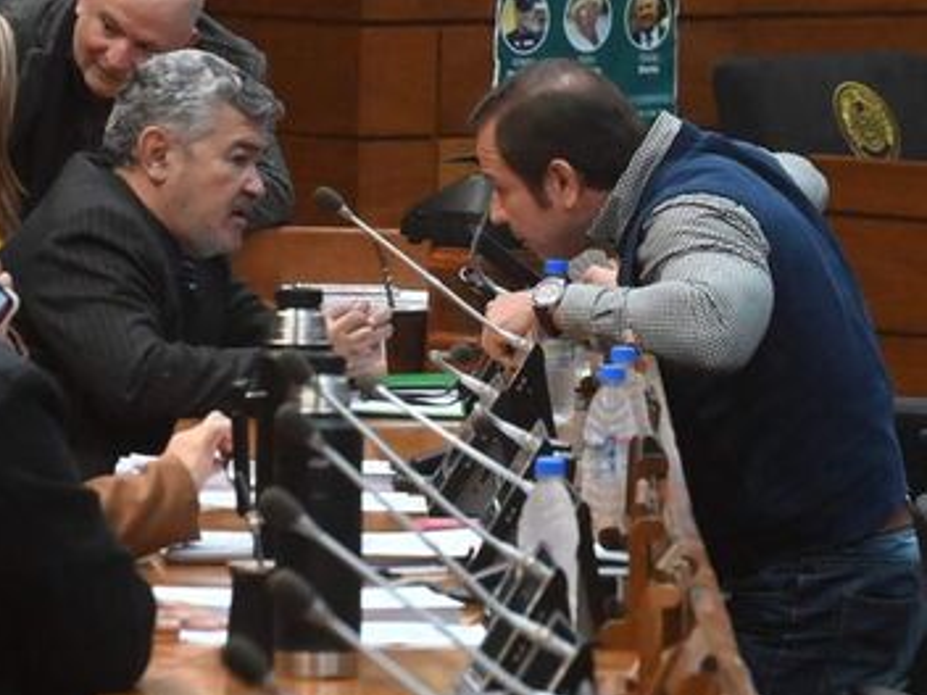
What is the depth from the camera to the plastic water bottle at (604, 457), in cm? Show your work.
Edges: (618, 363), (595, 533)
Physical size parallel to the image plane ≈ 19.7 cm
Size in the image = √((618 - 595)² + (533 - 363)²) = 172 px
Focal length ≈ 7190 px
Distance from the camera = focal length × physical size / size in the image = 7190 × 19.7 / 172 = 823.5 cm
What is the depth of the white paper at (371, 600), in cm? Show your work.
Edges: (158, 598), (452, 598)
Physical size parallel to the image plane ≈ 31.9 cm
Size in the image = 452 - 158 = 294 px
Distance from the camera = focal length × physical size / size in the image = 7190 × 31.9 / 294 = 780.1 cm
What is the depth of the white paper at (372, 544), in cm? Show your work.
Edges: (175, 548), (480, 544)
Physical size parallel to the image plane ≈ 35.3 cm
Size in the image = √((480 - 175)² + (548 - 544)²) = 305 px
Distance from the camera = focal length × physical size / size in the image = 7190 × 35.3 / 305 = 832.2 cm
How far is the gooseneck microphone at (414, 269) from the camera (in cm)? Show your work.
Edges: (320, 186), (482, 331)
Physical size parallel to the image plane ≈ 28.9 cm
Size in the image = √((482 - 320)² + (331 - 186)²) = 217 px
Distance from the camera = focal length × physical size / size in the image = 7190 × 28.9 / 217 = 957.6 cm
